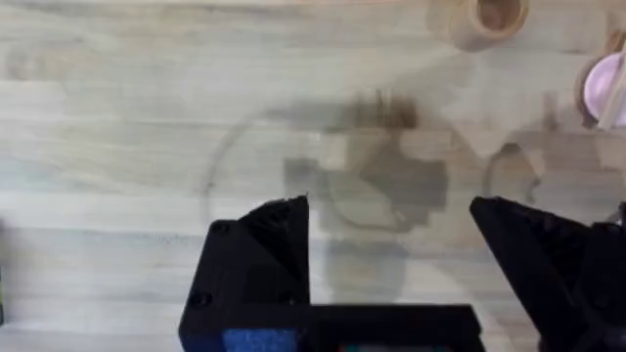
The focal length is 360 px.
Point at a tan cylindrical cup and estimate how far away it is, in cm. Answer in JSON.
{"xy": [501, 22], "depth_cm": 38.6}
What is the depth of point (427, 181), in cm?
43.5
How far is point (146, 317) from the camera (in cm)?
46.8
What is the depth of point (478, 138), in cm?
42.7
